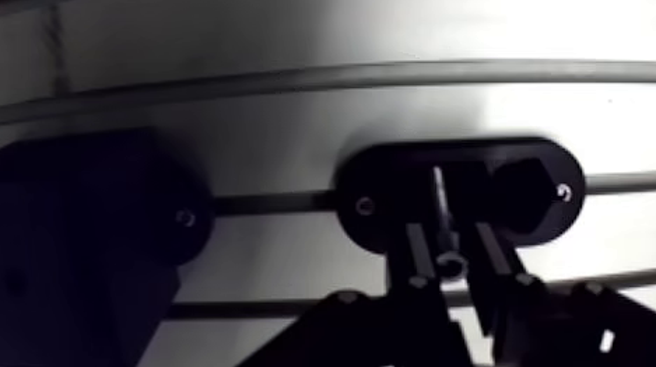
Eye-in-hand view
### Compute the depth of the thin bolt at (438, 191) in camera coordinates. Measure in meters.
about 0.192 m

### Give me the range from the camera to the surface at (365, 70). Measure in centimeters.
about 21.3 cm

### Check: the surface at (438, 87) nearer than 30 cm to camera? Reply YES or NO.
YES

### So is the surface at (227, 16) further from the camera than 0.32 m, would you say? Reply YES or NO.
NO

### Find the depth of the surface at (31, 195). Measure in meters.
about 0.152 m

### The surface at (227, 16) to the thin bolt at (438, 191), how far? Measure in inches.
about 4.1 in

